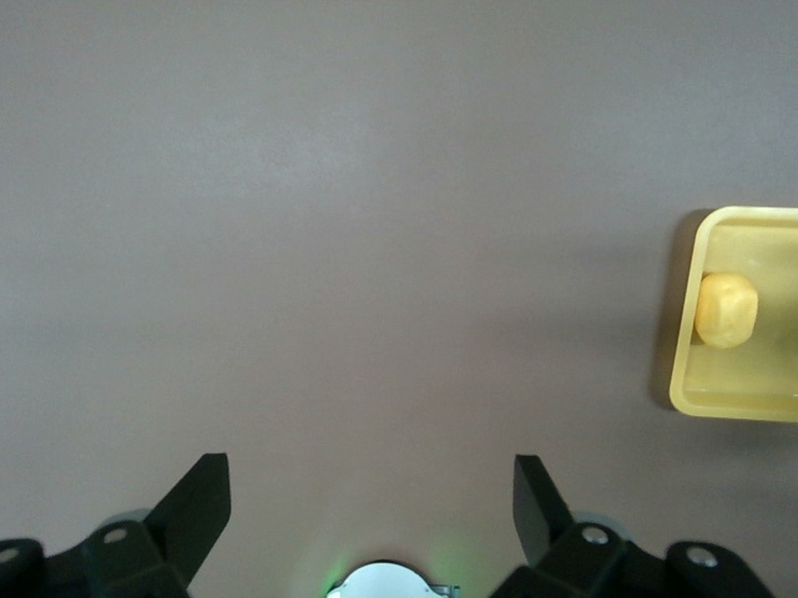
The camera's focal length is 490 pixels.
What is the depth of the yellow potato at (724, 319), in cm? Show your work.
Real span ≈ 9.0 cm
Edges: (721, 348), (731, 273)
Apparent span = sqrt((731 - 721)^2 + (348 - 273)^2) = 76 px
Distance from the camera = focal length * real span / apparent span = 490 * 9.0 / 76 = 58.0 cm
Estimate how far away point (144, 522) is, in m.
0.118
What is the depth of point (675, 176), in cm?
56.9
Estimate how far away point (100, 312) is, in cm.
68.0
